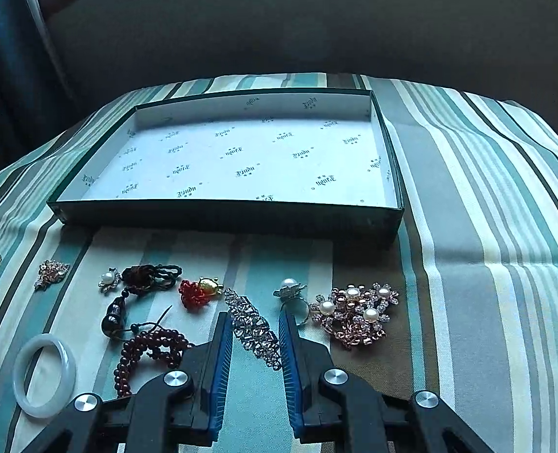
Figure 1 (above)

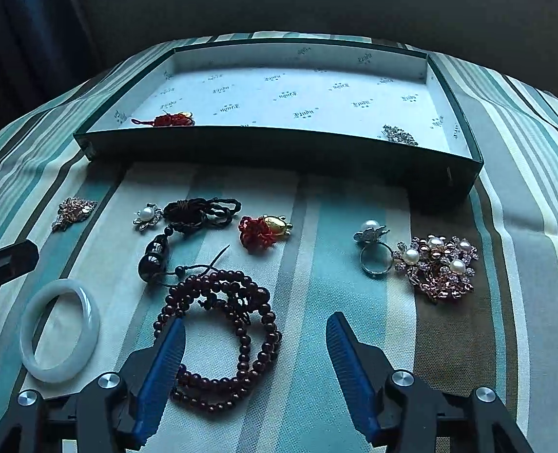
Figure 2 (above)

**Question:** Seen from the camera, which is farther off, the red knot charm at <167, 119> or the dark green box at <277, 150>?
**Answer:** The farther one is the red knot charm.

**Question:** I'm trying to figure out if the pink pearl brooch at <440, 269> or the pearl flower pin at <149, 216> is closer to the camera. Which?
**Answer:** I'd say the pink pearl brooch.

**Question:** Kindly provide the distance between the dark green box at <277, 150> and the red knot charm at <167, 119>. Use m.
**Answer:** 0.123 metres or so.

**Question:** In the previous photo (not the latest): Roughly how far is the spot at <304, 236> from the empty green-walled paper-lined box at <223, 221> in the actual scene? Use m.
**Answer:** They're about 0.061 metres apart.

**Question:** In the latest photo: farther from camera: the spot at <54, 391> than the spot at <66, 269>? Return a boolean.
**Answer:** False

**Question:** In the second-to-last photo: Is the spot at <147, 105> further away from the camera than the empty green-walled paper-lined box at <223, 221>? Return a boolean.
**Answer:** True

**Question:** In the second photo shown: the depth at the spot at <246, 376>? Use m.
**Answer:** I'd estimate 0.117 metres.

